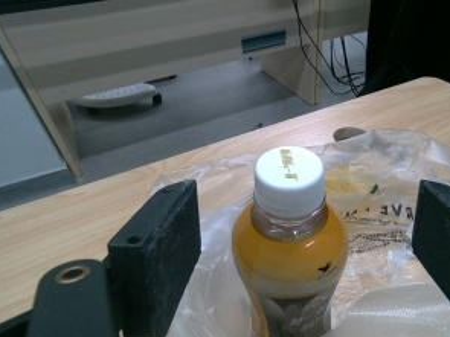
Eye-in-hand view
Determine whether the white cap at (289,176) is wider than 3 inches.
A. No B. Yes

A.

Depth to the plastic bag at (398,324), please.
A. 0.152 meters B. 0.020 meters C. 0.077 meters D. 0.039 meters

A.

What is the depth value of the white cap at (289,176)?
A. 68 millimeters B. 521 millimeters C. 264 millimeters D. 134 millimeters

D.

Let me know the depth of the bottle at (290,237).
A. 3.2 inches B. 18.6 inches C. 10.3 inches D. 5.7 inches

D.

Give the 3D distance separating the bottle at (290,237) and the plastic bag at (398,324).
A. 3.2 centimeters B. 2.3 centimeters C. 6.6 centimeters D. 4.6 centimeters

C.

